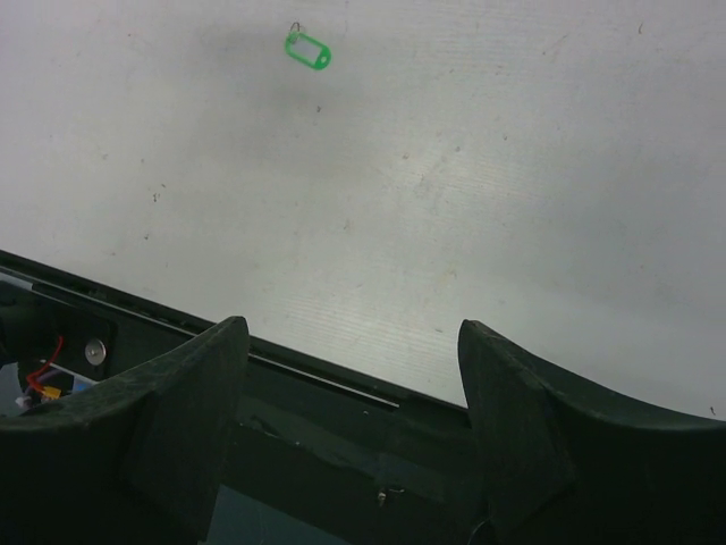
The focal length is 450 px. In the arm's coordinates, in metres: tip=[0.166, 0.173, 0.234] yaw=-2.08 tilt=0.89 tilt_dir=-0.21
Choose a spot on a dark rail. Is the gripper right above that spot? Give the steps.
Dark rail: at (342, 397)
Spot straight below the gripper: (451, 285)
Error right in the picture ~ -0.098 m
Error up in the picture ~ -0.105 m
Picture right, in the arm's axes = (cos(yaw), sin(yaw)) = (cos(-2.08), sin(-2.08)) = (-0.487, -0.873)
Picture up, in the arm's axes = (-sin(yaw), cos(yaw)) = (0.873, -0.487)
Move = error right * picture right + error up * picture up = -0.098 * (-0.487, -0.873) + (-0.105) * (0.873, -0.487) = (-0.044, 0.137) m
New position = tip + move = (0.166, 0.173) + (-0.044, 0.137) = (0.122, 0.310) m
Distance to move = sqrt((-0.044)**2 + 0.137**2) = 0.144 m
Lined up (within 0.02 m)? 0.144 >= 0.02, so no
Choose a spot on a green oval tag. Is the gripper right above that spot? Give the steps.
Green oval tag: at (307, 51)
Spot straight below the gripper: (451, 285)
Error right in the picture ~ -0.131 m
Error up in the picture ~ 0.211 m
Picture right, in the arm's axes = (cos(yaw), sin(yaw)) = (cos(-2.08), sin(-2.08)) = (-0.487, -0.873)
Picture up, in the arm's axes = (-sin(yaw), cos(yaw)) = (0.873, -0.487)
Move = error right * picture right + error up * picture up = -0.131 * (-0.487, -0.873) + 0.211 * (0.873, -0.487) = (0.248, 0.012) m
New position = tip + move = (0.166, 0.173) + (0.248, 0.012) = (0.414, 0.185) m
Distance to move = sqrt(0.248**2 + 0.012**2) = 0.248 m
Lined up (within 0.02 m)? 0.248 >= 0.02, so no
